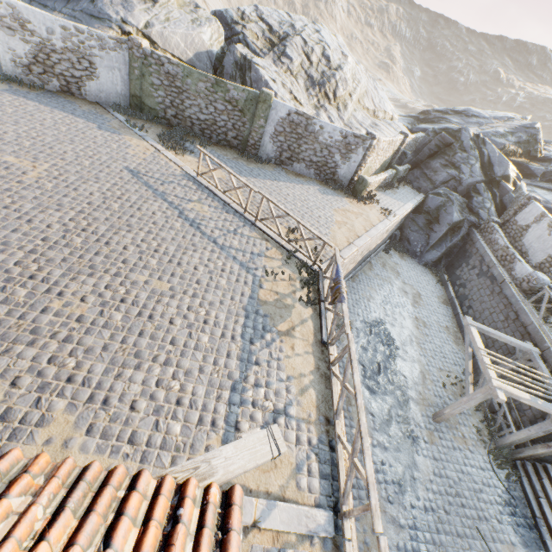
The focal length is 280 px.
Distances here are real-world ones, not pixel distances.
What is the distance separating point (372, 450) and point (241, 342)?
639 centimetres

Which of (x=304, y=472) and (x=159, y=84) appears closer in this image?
(x=304, y=472)

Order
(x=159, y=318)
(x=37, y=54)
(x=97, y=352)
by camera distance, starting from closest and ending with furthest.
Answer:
(x=97, y=352)
(x=159, y=318)
(x=37, y=54)

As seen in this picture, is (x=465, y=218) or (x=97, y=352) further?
(x=465, y=218)

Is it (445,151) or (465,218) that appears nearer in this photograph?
(465,218)

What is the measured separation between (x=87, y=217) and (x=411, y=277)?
58.8 ft

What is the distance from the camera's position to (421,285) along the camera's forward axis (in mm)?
17969

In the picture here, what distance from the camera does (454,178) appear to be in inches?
772

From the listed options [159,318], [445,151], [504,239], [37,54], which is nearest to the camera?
[159,318]

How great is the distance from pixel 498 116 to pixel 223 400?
33.7 meters

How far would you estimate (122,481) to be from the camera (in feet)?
6.76

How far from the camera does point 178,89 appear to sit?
13.8 m

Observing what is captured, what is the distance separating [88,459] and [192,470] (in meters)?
3.30

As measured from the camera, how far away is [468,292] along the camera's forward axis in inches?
661

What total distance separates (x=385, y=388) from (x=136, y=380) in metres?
9.66

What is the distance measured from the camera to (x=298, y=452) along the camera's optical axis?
17.9ft

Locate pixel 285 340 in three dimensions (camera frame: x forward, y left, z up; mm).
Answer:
(7285, -239, -1696)

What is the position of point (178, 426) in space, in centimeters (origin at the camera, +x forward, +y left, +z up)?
(512, 180, -279)

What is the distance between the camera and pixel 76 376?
5.16 meters

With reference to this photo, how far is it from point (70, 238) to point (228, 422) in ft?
20.8

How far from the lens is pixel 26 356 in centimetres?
513

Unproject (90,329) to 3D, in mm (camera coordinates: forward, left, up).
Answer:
(5863, 3930, -1145)

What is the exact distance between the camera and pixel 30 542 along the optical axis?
151 cm
